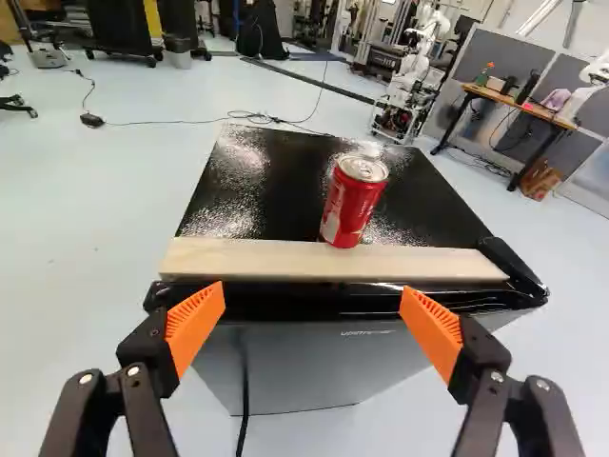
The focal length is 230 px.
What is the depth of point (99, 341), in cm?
84.7
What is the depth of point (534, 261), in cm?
166.3
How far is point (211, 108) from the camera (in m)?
2.57
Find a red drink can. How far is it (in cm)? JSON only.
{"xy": [354, 201], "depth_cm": 23.6}
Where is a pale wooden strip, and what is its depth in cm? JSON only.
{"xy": [314, 261], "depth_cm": 27.2}
